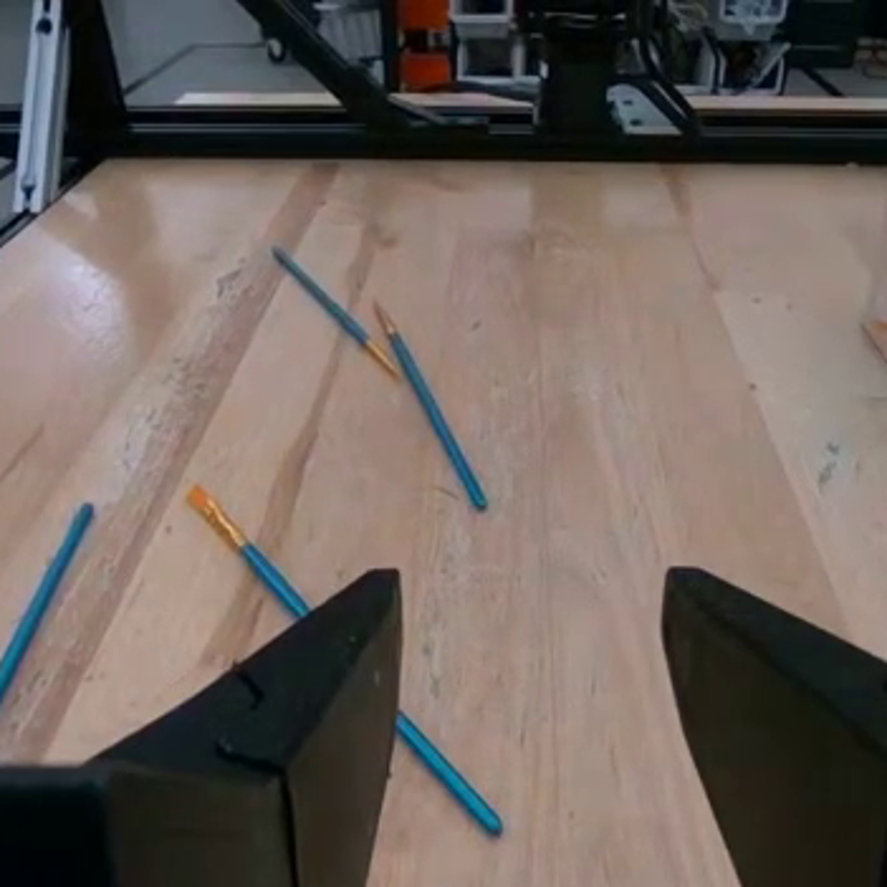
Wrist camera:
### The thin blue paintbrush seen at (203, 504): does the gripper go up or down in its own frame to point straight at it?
down

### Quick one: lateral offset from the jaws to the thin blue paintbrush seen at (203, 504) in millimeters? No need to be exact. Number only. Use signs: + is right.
-105

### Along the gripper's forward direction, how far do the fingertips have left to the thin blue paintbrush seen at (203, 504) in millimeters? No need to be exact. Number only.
185

